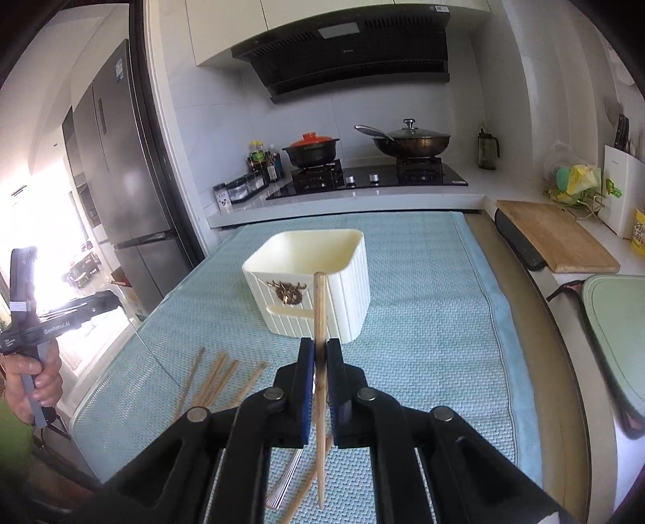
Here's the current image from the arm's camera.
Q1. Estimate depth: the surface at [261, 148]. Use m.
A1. About 1.201m from the camera.

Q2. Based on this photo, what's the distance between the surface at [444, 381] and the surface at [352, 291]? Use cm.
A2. Close to 16.9cm.

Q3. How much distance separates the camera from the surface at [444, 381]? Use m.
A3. 0.263m.

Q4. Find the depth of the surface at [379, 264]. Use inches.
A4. Around 20.1in.

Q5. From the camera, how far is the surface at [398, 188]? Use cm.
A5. Estimated at 73.9cm.

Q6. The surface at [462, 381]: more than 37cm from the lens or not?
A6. no

